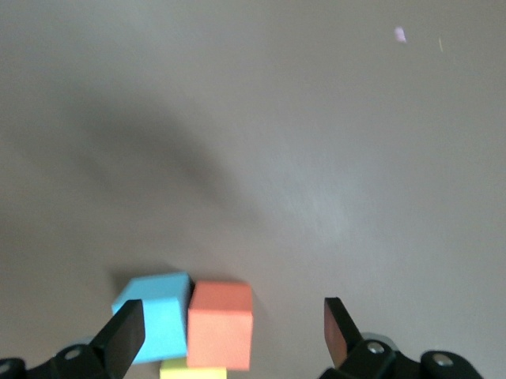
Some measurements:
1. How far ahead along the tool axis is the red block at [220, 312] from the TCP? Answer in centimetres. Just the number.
12
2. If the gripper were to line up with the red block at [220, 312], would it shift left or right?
left
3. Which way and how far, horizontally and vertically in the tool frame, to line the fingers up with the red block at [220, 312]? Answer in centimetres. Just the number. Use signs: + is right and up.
(-2, -7)
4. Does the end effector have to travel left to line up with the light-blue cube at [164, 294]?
yep
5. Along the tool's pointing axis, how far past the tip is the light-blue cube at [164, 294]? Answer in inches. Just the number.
5
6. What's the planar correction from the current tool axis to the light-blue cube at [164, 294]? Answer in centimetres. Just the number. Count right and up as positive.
(-8, -6)
